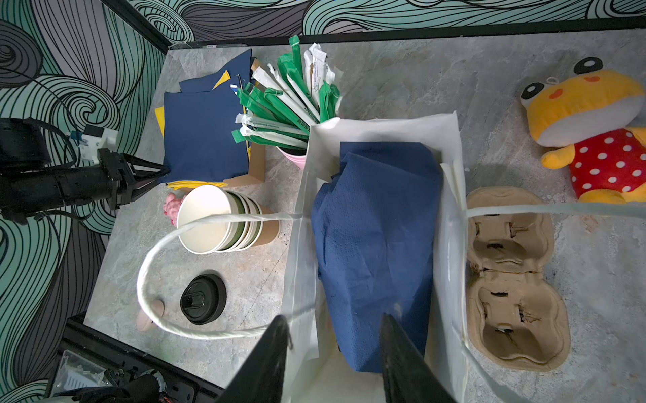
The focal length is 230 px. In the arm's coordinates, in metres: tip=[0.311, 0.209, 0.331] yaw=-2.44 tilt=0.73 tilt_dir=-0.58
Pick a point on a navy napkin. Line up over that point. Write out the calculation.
Navy napkin: pixel (378, 244)
Going straight down, the gripper lands at: (358, 293)
Offset right in the picture ~ 0.016 m
Offset up in the picture ~ 0.035 m
Picture right, in the arm's axes = (cos(yaw), sin(yaw)) = (cos(-2.44), sin(-2.44)) = (-0.764, -0.645)
Picture up, in the arm's axes = (-sin(yaw), cos(yaw)) = (0.645, -0.764)
Move = offset right * picture right + offset up * picture up = 0.016 * (-0.764, -0.645) + 0.035 * (0.645, -0.764) = (0.010, -0.037) m
New position = tip + move = (0.311, 0.209) + (0.010, -0.037) = (0.321, 0.172) m
Length of the move = sqrt(0.010**2 + (-0.037)**2) = 0.038 m
Already lined up (within 0.02 m)? 0.038 >= 0.02, so no
